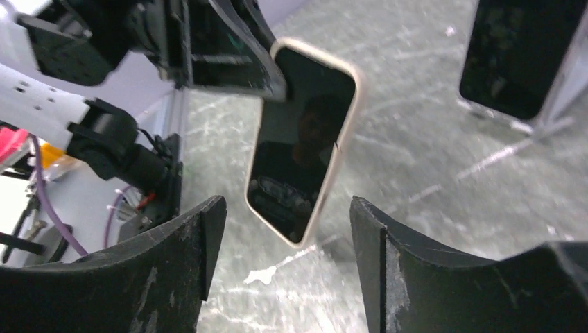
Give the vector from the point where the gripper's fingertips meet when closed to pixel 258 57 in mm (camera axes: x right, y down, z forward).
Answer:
(-22, -92, 56)

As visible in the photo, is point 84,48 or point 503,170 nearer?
point 503,170

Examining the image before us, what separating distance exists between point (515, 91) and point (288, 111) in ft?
0.584

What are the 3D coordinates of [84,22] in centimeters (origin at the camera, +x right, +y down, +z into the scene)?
(-18.7, -12.4, 25.9)

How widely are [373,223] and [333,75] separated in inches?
4.25

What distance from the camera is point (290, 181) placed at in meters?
0.226

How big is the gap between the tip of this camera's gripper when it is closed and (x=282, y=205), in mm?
89

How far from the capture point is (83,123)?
0.386 m

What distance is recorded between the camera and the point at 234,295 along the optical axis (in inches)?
12.22

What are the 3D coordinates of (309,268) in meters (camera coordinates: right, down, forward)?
(0.010, 0.098, 0.285)

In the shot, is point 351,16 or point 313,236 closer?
point 313,236

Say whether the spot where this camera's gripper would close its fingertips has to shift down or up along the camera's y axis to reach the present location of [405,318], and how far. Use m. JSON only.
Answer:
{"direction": "down", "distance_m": 0.018}

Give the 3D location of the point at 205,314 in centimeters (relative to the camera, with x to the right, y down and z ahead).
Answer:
(-9.9, 15.7, 31.5)

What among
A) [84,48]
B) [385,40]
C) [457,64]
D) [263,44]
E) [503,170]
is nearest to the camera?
[263,44]

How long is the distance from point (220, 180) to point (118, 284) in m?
0.377

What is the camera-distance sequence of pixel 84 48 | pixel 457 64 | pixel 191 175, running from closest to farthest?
pixel 84 48 < pixel 457 64 < pixel 191 175

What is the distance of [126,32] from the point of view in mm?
272

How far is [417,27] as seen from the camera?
1.310 ft

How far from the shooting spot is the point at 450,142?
11.15 inches

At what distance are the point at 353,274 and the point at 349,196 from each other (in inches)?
3.06

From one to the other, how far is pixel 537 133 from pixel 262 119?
0.745 feet

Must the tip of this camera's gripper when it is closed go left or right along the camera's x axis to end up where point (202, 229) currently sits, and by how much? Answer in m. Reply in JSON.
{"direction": "left", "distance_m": 0.030}

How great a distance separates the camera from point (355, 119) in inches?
7.19

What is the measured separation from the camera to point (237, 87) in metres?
0.220

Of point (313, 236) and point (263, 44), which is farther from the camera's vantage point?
point (313, 236)

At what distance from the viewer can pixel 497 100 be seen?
24.6 centimetres

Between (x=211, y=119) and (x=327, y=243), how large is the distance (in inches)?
13.92
